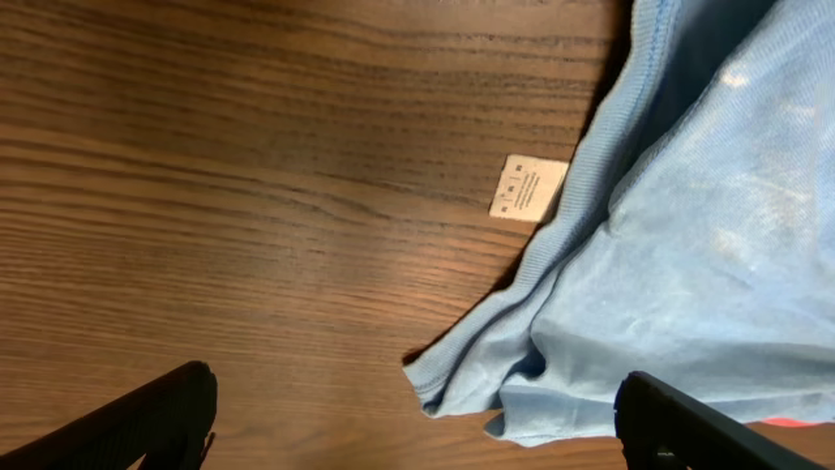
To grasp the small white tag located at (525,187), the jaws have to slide right.
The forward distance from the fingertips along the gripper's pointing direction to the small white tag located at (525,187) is 0.082 m.
